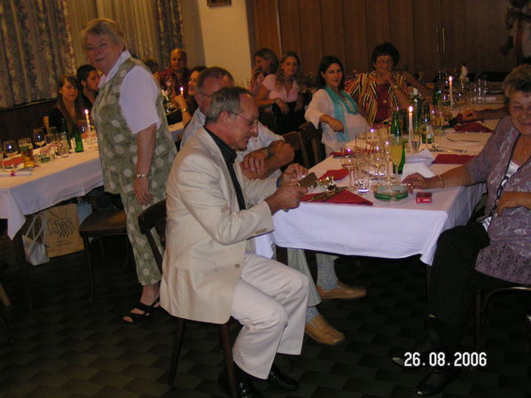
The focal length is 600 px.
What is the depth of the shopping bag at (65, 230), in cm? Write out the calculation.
Opposite edges: (57, 205), (66, 255)
Actual span ≈ 38.0 cm
Span in pixels = √((66 - 57)² + (255 - 205)²) = 51 px
Distance = focal length × actual span / span in pixels = 600 × 38.0 / 51 = 447.1 cm
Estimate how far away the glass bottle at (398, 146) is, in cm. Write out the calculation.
Opposite edges: (396, 111), (398, 174)
Actual span ≈ 30.6 cm
Span in pixels = √((398 - 396)² + (174 - 111)²) = 63 px
Distance = focal length × actual span / span in pixels = 600 × 30.6 / 63 = 291.4 cm
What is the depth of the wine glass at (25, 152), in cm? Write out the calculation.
Opposite edges: (24, 137), (29, 167)
Actual span ≈ 21.2 cm
Span in pixels = √((29 - 24)² + (167 - 137)²) = 30 px
Distance = focal length × actual span / span in pixels = 600 × 21.2 / 30 = 424.0 cm
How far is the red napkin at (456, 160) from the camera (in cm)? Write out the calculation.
Opposite edges: (434, 158), (471, 159)
Actual span ≈ 18.9 cm
Span in pixels = √((471 - 434)² + (159 - 158)²) = 37 px
Distance = focal length × actual span / span in pixels = 600 × 18.9 / 37 = 306.5 cm
